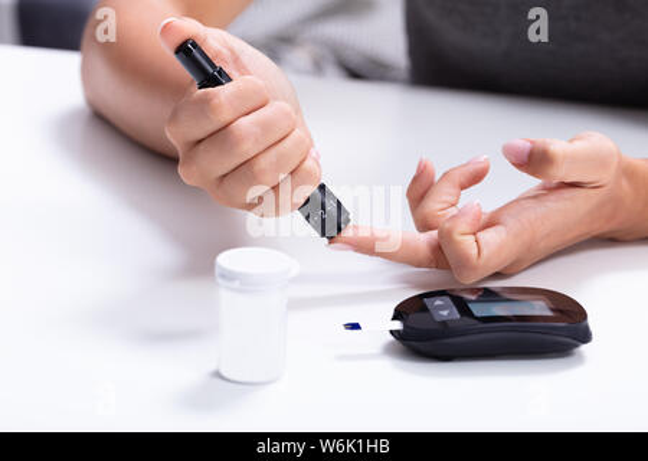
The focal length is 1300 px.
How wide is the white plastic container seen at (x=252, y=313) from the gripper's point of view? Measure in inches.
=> 1.0
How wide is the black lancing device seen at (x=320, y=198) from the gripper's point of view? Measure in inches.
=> 0.6
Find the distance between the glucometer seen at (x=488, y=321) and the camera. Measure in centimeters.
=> 53.4
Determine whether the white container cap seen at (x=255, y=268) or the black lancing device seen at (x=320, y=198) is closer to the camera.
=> white container cap
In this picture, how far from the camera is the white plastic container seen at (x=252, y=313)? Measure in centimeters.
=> 51.2
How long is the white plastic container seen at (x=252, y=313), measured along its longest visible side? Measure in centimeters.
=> 5.4
